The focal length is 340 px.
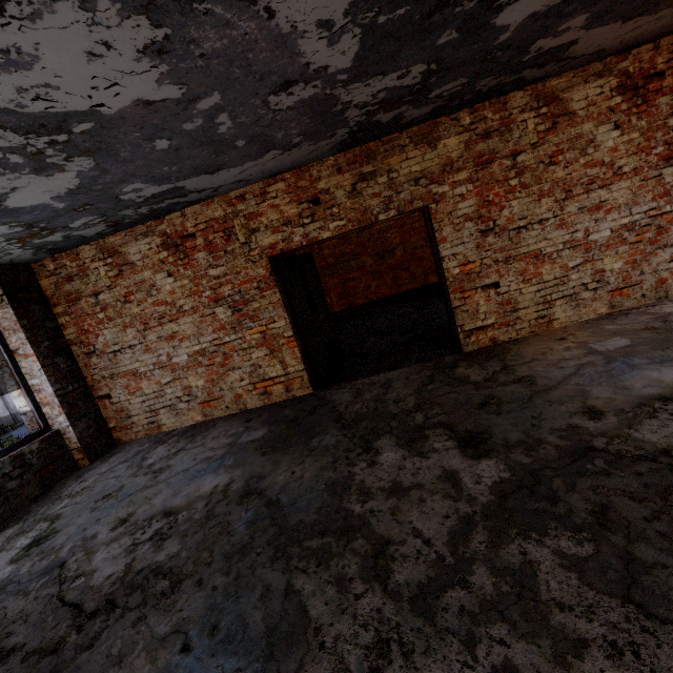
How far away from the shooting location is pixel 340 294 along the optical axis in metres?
14.0

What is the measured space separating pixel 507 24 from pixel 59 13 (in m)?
3.09

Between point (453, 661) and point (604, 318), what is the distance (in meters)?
4.88

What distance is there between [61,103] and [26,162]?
837 mm

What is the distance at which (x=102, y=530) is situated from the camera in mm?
3346

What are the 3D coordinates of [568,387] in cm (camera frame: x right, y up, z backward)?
(227, -50, -330)

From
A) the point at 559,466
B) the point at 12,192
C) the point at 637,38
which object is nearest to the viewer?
the point at 559,466

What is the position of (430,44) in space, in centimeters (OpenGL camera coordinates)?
(75, 231, -267)

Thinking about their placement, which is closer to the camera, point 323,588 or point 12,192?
point 323,588

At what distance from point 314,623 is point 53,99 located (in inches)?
132

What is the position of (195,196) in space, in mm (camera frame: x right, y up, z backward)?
(-1883, 1869, -4480)

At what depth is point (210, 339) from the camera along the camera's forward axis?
209 inches

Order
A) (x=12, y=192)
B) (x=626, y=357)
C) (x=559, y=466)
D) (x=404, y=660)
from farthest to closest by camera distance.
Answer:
1. (x=626, y=357)
2. (x=12, y=192)
3. (x=559, y=466)
4. (x=404, y=660)

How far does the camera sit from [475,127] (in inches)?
173

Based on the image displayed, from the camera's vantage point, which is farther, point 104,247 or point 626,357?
point 104,247

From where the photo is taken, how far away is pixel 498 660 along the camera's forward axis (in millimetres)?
1437

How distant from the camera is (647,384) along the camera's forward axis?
2.97m

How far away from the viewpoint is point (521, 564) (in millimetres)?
1799

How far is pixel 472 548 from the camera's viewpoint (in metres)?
1.97

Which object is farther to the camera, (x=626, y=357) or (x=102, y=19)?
(x=626, y=357)

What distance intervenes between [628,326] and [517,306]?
1.26 metres

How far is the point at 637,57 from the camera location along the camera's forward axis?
4125 millimetres

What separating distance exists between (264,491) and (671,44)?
693cm
